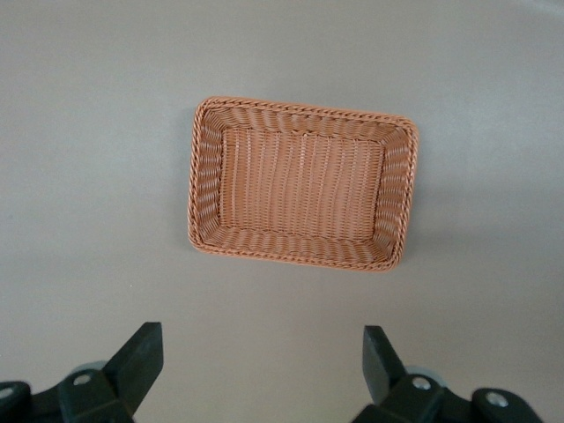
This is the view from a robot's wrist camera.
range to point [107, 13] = 55.6 cm.
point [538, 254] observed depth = 58.9 cm.
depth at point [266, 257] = 55.6 cm.
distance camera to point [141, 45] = 56.2 cm.
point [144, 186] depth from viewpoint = 59.2 cm.
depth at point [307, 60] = 55.9 cm.
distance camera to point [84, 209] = 60.0 cm.
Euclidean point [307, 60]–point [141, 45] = 27.6 cm.
